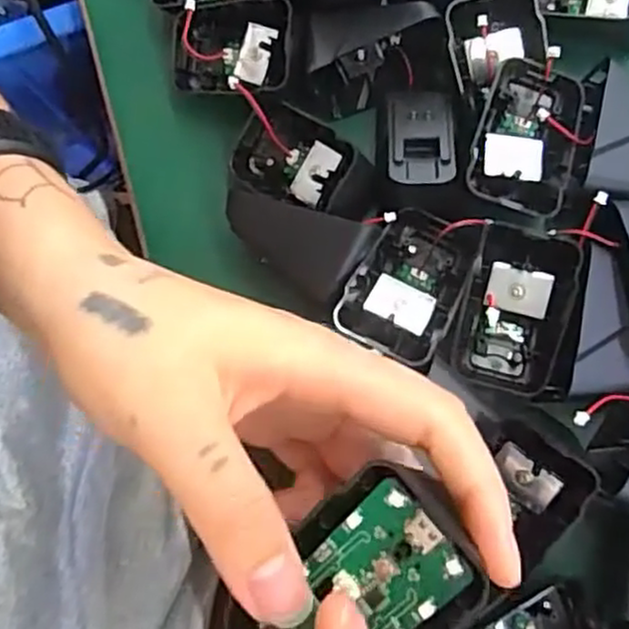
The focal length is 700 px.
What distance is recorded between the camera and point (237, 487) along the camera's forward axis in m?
0.186

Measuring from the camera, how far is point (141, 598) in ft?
1.253

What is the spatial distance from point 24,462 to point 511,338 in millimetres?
220

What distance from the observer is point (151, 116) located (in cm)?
36.8

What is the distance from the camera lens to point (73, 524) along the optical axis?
1.096 feet

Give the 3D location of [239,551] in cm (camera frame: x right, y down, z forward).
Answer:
(-1.7, 5.7, 18.5)

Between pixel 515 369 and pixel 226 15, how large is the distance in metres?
0.218

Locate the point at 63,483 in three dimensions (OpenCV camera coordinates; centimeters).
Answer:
(-10.3, 6.9, 32.6)

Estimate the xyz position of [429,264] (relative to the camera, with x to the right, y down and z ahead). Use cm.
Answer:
(5.5, -2.4, 32.2)

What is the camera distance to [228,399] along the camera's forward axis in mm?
201

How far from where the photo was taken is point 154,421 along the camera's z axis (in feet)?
0.613

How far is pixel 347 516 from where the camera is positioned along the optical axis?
0.193 m

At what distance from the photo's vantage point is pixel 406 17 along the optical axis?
0.989ft

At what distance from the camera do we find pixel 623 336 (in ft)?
0.922
